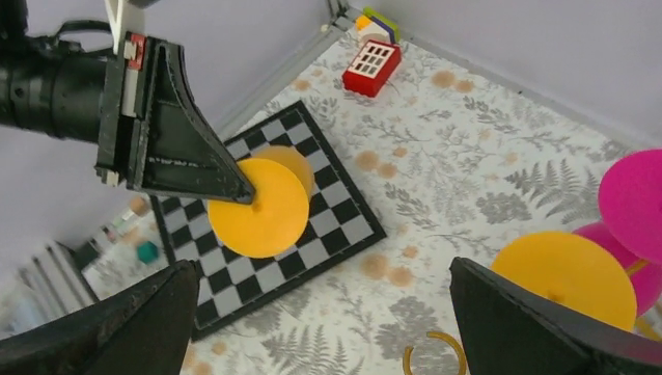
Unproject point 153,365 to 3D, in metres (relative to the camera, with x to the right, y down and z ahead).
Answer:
(-0.044, 0.043, 0.106)

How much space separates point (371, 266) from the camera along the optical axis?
63.6 centimetres

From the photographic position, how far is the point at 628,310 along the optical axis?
0.762ft

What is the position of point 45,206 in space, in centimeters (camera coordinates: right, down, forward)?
(-49.4, 3.2, 76.2)

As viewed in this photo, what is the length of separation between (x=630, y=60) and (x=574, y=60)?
0.075 meters

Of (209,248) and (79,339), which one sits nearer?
(79,339)

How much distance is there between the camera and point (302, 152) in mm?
746

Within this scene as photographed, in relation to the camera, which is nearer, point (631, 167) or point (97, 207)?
point (631, 167)

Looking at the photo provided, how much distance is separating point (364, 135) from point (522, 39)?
0.275 metres

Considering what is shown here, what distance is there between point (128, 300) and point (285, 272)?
0.546 meters

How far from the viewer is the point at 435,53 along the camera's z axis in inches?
32.19

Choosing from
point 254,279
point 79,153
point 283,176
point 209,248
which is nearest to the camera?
point 283,176

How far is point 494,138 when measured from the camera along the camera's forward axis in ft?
2.288

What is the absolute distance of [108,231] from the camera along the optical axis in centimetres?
80.6

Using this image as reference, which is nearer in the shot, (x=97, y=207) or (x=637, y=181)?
(x=637, y=181)

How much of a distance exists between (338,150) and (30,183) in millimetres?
508

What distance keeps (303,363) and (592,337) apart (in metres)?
0.555

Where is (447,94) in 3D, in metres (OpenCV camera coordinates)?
(0.195, -0.156, 0.764)

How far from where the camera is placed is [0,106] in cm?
27.4

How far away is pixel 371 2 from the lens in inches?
35.04

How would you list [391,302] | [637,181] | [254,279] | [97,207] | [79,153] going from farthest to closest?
[97,207], [79,153], [254,279], [391,302], [637,181]

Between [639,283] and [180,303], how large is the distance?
12.23 inches

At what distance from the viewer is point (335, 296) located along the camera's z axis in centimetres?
62.5
